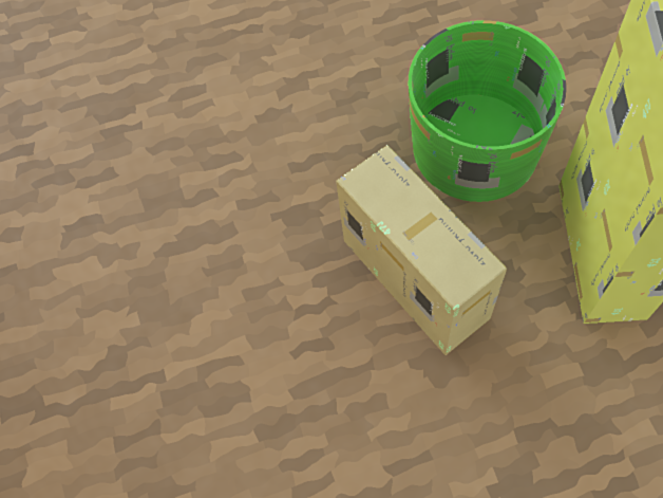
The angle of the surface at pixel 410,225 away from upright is 90°.
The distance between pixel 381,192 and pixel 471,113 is 6.3in.
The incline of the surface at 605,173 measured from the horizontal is 90°.
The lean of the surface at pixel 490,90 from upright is 5°.
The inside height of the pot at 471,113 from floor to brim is 3.0in.
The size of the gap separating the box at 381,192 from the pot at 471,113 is 1.3in.
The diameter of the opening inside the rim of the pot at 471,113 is 4.0in.
